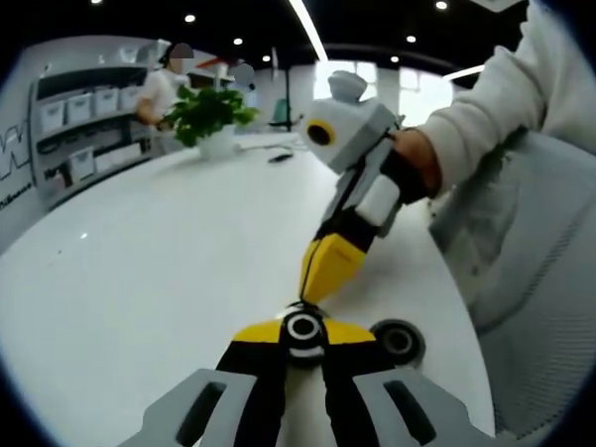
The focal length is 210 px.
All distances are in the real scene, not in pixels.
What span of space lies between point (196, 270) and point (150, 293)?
5.7 centimetres

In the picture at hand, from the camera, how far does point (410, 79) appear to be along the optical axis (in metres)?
3.847

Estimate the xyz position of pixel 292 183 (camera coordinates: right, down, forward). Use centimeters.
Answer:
(-1.2, -8.1, 42.7)

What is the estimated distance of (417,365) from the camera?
8.9 centimetres

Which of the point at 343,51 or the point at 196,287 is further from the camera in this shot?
the point at 343,51

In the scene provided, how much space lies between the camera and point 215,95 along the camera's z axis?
0.605 metres

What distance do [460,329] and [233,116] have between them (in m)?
0.798

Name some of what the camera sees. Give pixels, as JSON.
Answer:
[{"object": "black rubber ring", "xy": [303, 315]}]

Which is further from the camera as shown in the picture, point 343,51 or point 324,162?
point 343,51

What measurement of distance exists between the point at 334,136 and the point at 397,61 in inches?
230.58

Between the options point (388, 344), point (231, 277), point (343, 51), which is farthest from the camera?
point (343, 51)

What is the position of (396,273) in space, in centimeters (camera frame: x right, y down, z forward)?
(9.7, 4.9, 18.9)

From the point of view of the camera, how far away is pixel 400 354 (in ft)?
0.318

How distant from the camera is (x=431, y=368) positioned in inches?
3.82

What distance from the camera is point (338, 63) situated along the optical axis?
4.115 meters

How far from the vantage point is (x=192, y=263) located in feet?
0.673

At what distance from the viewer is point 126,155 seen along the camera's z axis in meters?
1.758

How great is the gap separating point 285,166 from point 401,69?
555.0cm
